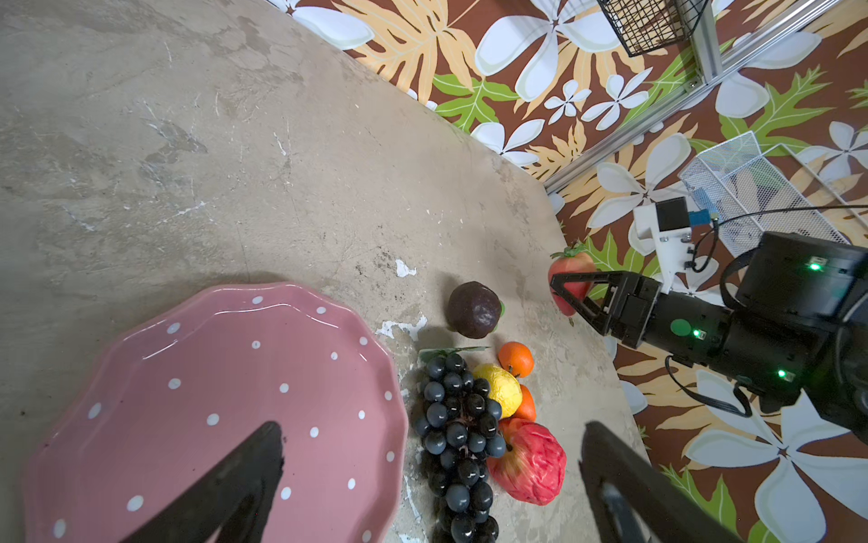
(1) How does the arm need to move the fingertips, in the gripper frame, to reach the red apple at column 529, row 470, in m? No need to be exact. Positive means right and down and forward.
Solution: [+0.09, +0.19, +0.11]
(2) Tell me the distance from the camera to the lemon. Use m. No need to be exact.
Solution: 0.31
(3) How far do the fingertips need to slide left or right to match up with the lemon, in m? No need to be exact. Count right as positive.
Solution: +0.08
